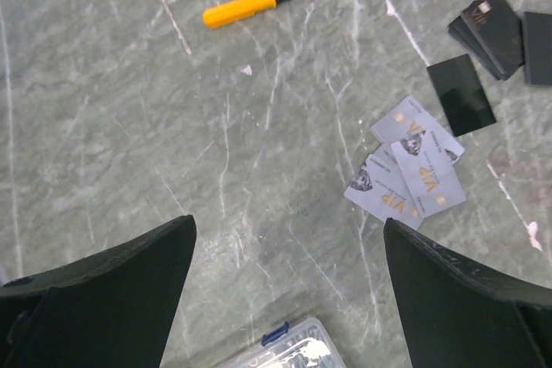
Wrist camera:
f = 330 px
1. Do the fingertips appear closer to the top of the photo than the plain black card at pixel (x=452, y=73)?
No.
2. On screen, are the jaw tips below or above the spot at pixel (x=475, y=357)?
In the photo, the jaw tips are above the spot at pixel (x=475, y=357).
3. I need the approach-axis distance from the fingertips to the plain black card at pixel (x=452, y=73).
It's 25.2 centimetres.
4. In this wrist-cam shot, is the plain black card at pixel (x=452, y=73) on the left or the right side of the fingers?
From what I can see, right.
